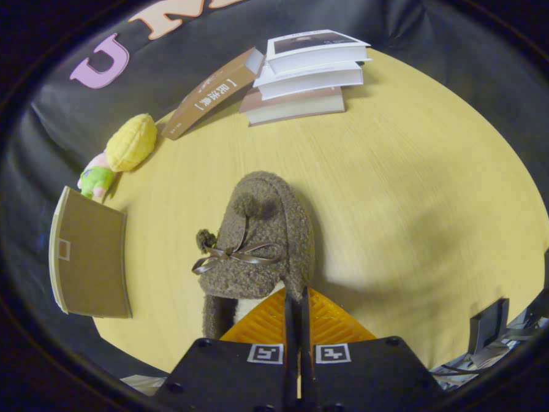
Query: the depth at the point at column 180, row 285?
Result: 26.9 cm or so.
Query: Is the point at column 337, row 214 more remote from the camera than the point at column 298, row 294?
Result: Yep.
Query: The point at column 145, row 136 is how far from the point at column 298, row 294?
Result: About 52.7 cm, straight-line.
